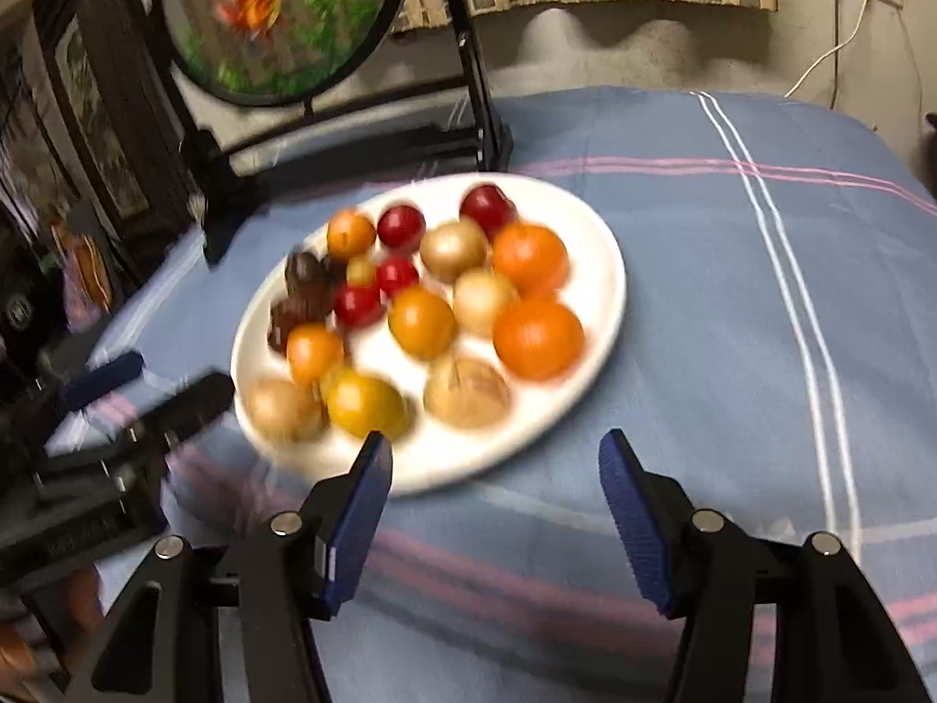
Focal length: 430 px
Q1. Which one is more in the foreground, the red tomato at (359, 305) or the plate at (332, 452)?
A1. plate

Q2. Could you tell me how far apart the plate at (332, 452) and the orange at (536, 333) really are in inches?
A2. 5.0

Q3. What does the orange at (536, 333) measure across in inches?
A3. 1.6

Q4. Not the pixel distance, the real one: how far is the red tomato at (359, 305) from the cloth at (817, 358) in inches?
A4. 10.8

